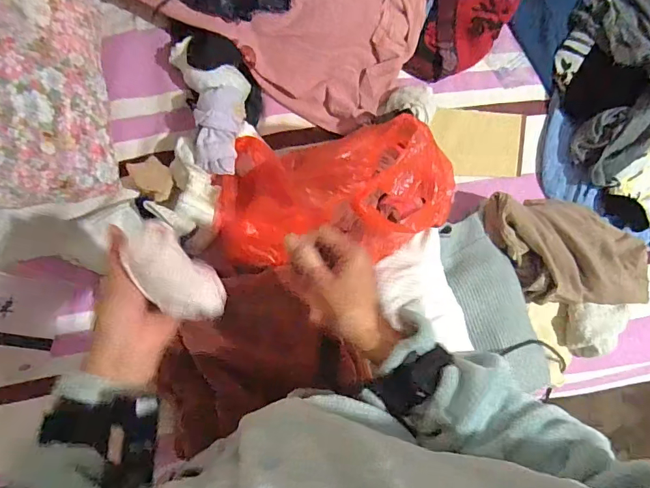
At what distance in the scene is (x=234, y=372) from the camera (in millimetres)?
540

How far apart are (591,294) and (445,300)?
239 mm

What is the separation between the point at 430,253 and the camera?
553 millimetres

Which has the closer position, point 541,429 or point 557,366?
point 541,429

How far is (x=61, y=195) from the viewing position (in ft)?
1.701

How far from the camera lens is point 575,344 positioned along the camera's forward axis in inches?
26.05

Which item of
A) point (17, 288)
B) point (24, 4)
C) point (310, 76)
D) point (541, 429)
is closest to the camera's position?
point (541, 429)

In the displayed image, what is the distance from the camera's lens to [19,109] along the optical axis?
0.483 m

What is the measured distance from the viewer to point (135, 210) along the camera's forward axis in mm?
611

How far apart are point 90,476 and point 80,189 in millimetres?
324

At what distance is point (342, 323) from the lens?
0.379m

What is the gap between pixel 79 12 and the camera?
0.524 meters

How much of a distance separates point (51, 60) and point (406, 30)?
0.451 metres

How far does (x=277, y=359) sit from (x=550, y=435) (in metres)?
0.324

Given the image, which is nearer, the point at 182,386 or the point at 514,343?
the point at 182,386

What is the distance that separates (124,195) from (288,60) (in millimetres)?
288

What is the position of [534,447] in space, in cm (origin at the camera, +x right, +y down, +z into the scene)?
(15.6, 15.2, 31.2)

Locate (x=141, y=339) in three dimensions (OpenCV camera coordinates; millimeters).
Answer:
(-159, 84, 393)

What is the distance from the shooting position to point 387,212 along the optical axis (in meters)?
0.606

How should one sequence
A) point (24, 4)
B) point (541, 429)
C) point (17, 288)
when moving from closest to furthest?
point (541, 429)
point (24, 4)
point (17, 288)

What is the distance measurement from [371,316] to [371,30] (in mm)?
441

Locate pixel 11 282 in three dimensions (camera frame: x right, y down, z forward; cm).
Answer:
(-37.7, 4.8, 55.9)

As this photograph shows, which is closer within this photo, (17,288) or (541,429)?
(541,429)
